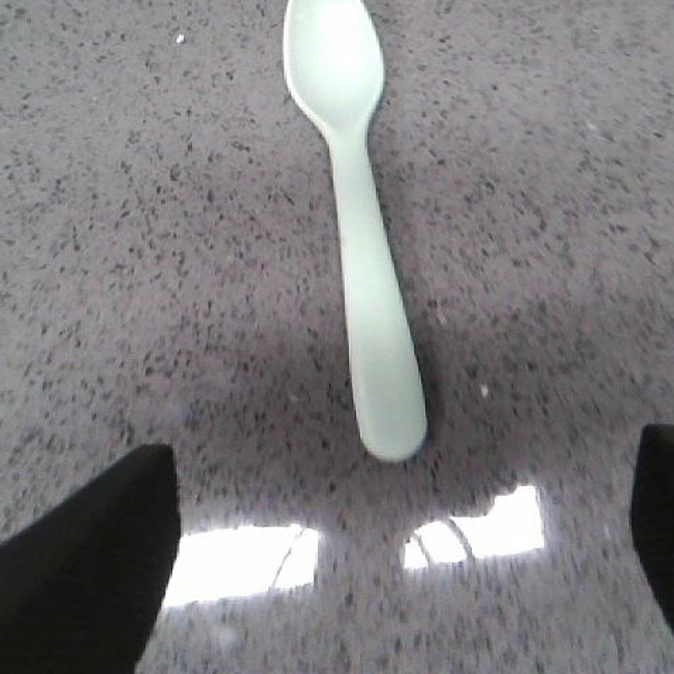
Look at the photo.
How far is the small pale spoon near (x=331, y=48) displaced sideways from the gripper fingers? Give it in cm.

2.2 left

Moving forward 19 centimeters along where it's aimed, does the hand stay short of the small pale spoon near (x=331, y=48)? Reply YES or NO.

NO.

In the camera on the hand, the small pale spoon near (x=331, y=48) is how much up or down from the gripper center line? Give it in cm.

6.6 up

